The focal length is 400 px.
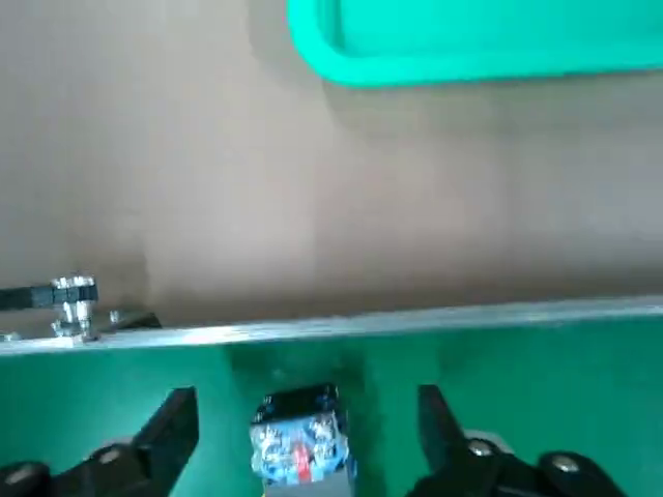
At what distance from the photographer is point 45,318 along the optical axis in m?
0.24

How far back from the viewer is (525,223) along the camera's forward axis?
0.24 meters

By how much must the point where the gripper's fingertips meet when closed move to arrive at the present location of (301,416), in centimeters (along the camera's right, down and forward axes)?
(-0.4, 1.2, 0.5)

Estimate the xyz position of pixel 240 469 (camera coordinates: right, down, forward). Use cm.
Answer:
(-4.3, 10.4, 18.8)

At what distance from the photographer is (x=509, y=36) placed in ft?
0.77

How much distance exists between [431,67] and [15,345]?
23.5 centimetres

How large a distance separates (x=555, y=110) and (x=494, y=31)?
59mm

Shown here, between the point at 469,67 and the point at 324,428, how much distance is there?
0.609ft

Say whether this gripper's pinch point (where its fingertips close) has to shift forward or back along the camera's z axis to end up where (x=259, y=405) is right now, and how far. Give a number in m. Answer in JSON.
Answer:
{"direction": "forward", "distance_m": 0.026}

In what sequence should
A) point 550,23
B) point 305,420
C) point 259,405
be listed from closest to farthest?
1. point 305,420
2. point 259,405
3. point 550,23

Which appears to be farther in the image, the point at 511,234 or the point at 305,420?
the point at 511,234

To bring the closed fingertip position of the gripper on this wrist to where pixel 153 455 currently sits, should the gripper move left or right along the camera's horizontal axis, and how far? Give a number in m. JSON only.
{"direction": "left", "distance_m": 0.040}

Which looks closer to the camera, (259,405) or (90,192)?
(259,405)

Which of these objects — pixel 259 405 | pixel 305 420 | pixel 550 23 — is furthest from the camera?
pixel 550 23

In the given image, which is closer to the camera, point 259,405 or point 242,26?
point 259,405

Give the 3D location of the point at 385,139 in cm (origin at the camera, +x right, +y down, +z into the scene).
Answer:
(3.2, -6.7, 24.0)

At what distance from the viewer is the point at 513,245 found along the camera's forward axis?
242mm

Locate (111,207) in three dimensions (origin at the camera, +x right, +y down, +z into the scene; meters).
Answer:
(-0.137, -0.027, 0.247)

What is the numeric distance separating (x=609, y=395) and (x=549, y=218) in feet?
0.34

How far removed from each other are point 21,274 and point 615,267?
1.210 ft

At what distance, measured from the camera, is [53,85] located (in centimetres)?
24.4

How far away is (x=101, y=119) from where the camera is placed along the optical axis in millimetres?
244

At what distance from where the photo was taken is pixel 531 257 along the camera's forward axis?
242mm

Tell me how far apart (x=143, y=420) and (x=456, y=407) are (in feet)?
0.48

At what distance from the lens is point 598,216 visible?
240 millimetres

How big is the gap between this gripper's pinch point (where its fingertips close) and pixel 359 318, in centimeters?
4.4

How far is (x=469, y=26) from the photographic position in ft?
0.77
